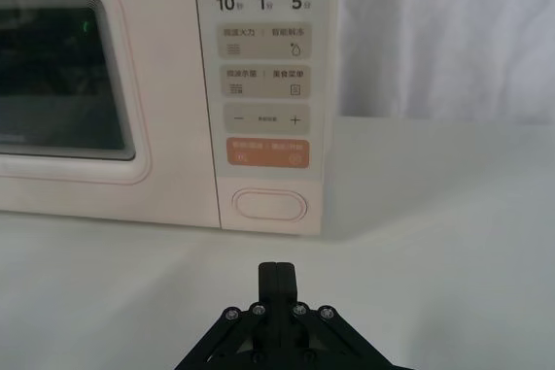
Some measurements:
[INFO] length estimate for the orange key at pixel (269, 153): 6 cm
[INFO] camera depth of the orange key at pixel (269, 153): 27 cm
